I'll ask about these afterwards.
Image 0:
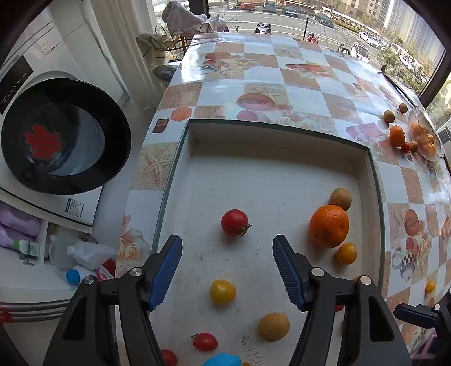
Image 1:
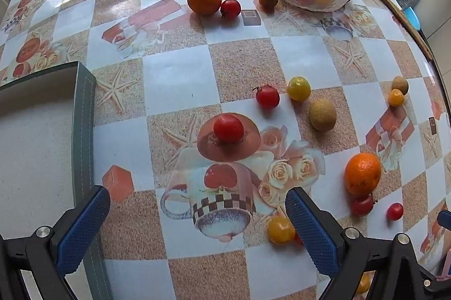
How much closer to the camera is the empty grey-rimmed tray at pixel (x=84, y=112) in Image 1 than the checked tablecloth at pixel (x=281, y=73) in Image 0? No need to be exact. 8 centimeters.
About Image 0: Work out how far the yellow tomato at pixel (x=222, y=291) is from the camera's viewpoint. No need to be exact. 12 centimeters.
